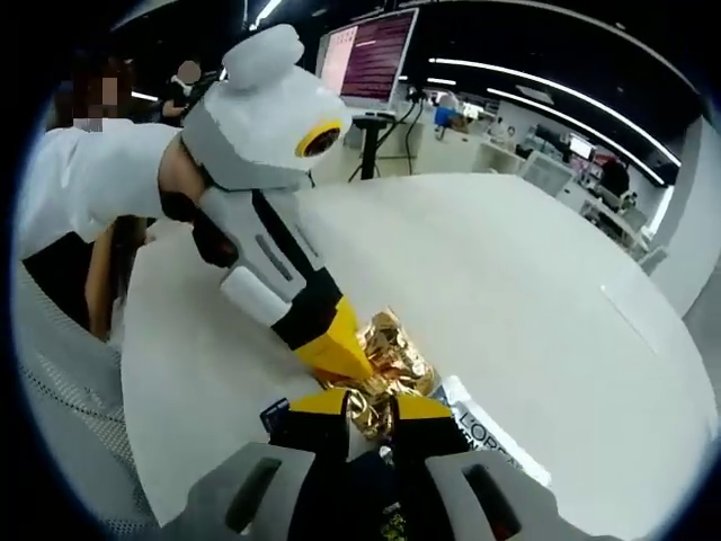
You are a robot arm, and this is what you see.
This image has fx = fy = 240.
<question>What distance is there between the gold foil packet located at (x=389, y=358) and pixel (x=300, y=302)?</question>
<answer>~64 mm</answer>
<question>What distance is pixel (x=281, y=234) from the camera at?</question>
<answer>~130 mm</answer>
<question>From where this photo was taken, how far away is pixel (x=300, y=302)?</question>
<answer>~105 mm</answer>
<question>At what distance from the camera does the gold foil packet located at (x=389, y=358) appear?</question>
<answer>~137 mm</answer>
